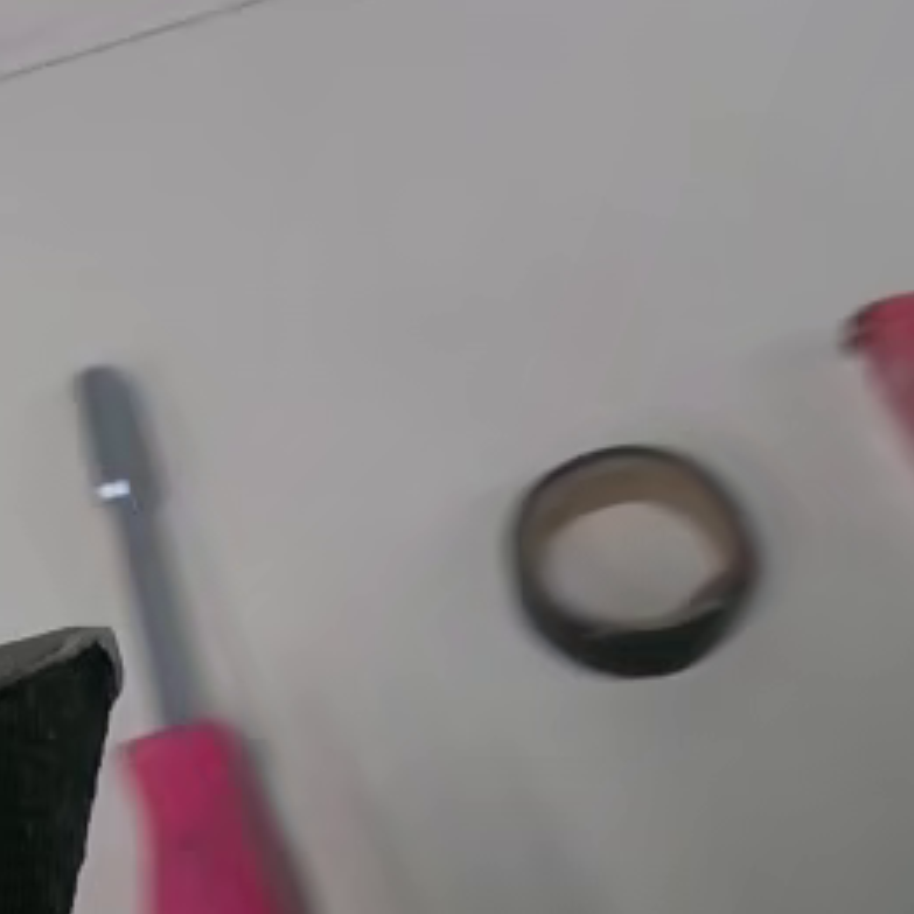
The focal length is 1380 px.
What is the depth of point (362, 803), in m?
0.22
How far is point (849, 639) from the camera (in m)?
0.23
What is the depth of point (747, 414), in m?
0.26
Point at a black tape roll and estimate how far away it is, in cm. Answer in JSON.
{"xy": [632, 474], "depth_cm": 24.8}
